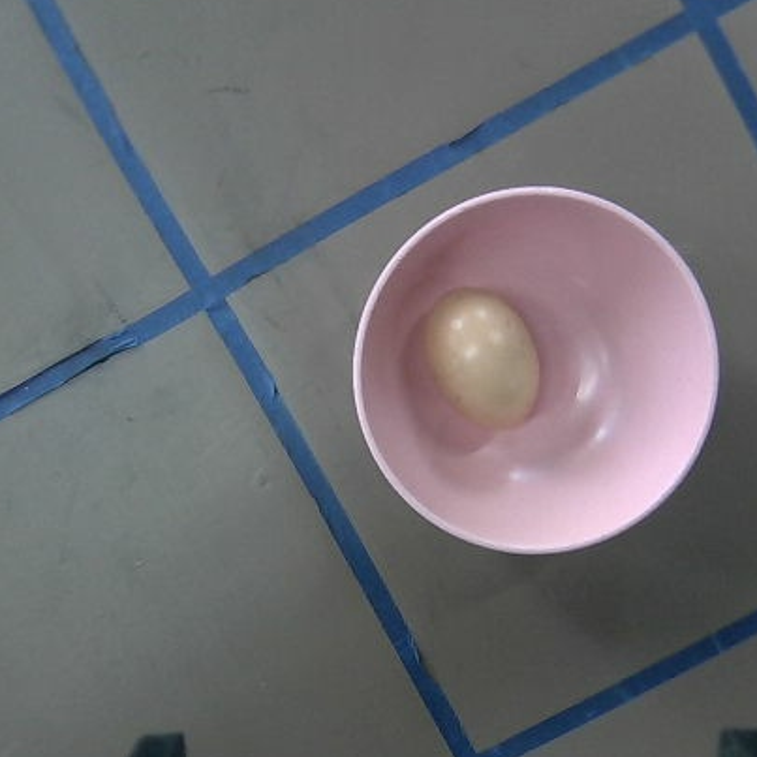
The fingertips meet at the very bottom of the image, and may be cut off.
Query: How far am I from the tan egg, measured at the fingertips?
A) 3.3 inches B) 8.0 inches C) 5.1 inches D) 2.1 inches
Result: B
